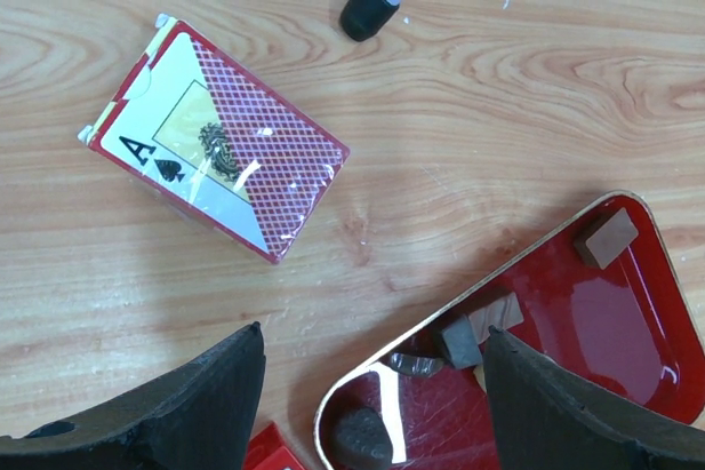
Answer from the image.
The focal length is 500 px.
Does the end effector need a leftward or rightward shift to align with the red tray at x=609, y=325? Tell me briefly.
The answer is right.
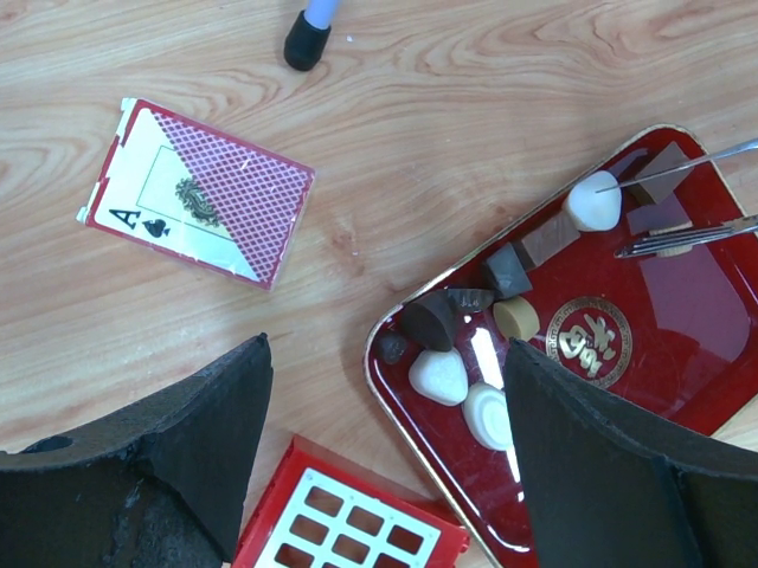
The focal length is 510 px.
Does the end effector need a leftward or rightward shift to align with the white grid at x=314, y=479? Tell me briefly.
The answer is left.
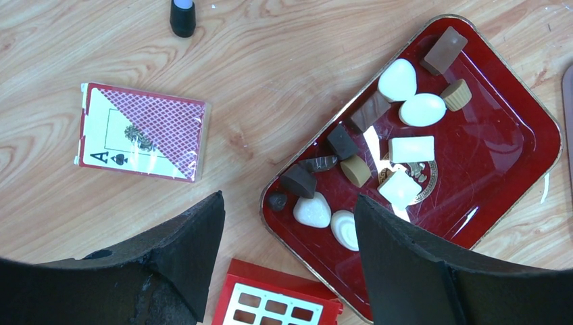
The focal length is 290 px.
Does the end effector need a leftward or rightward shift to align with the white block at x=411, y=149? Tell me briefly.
The answer is right.
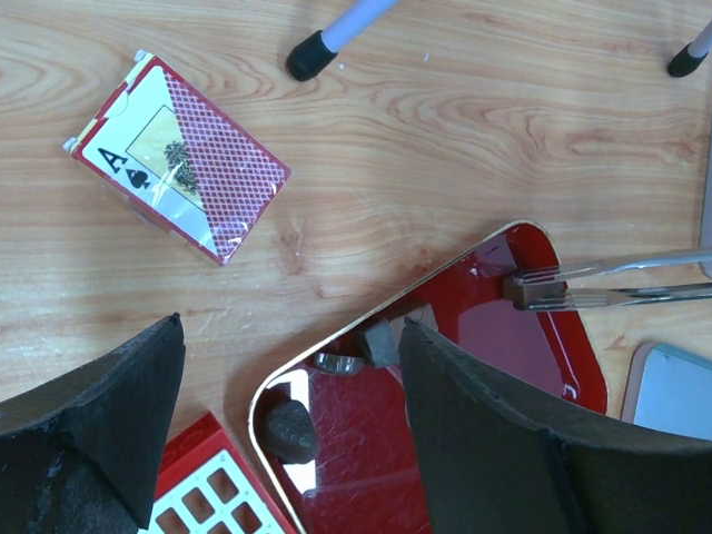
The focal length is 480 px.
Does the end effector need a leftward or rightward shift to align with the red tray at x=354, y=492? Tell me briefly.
The answer is right.
